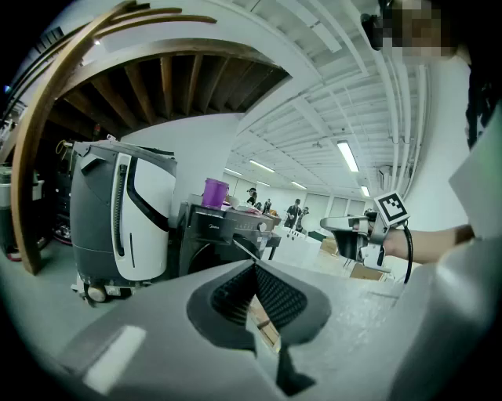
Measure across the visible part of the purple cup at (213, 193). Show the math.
Physical span ≈ 14.2 cm
Endpoints: (204, 191), (225, 196)
Apparent span = √((225 - 204)² + (196 - 191)²) = 22 px
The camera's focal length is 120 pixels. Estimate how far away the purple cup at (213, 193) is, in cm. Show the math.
Depth = focal length × physical span / apparent span = 120 × 14.2 / 22 = 77.5 cm
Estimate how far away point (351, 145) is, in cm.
177.2
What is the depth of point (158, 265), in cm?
62.5
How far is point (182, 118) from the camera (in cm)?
147.2
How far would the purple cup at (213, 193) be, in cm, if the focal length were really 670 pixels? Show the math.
Depth = focal length × physical span / apparent span = 670 × 14.2 / 22 = 432.5 cm
